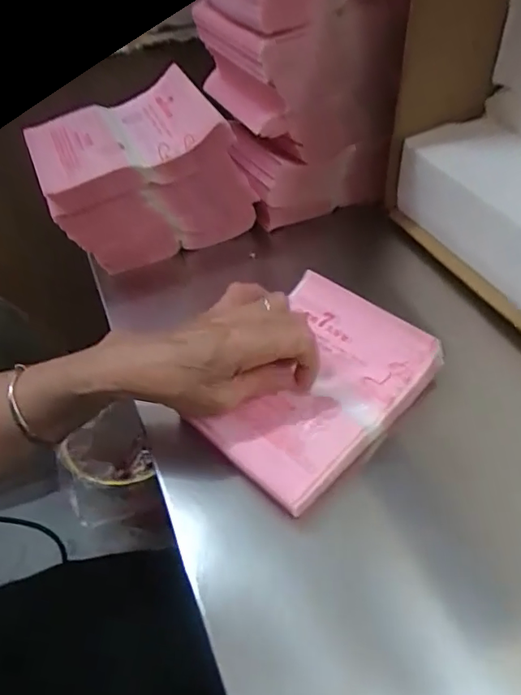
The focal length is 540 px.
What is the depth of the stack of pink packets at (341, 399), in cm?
39.4
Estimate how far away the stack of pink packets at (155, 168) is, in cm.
51.6
